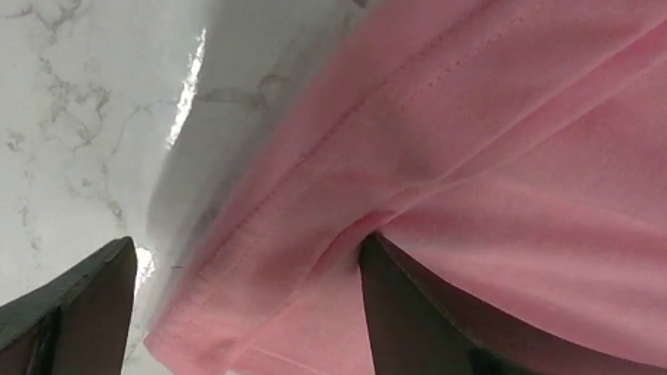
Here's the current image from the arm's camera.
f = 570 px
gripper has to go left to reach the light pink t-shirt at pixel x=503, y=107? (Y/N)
N

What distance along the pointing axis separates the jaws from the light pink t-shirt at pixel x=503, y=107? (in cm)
0.8 centimeters

